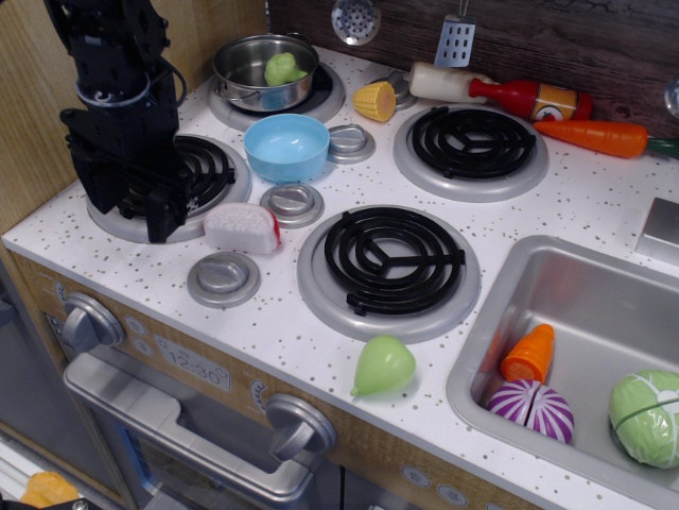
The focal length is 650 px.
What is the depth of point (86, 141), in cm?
40.9
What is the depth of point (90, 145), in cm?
41.2
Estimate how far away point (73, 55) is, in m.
0.35
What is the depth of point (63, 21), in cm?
33.3
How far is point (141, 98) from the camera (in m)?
0.36
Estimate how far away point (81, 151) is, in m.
0.41
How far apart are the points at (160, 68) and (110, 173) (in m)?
0.10
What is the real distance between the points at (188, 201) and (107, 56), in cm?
9.6
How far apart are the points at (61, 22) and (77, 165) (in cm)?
10.8
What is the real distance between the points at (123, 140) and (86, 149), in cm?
5.1
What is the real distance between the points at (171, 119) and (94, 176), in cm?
6.9
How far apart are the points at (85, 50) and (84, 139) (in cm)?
8.6
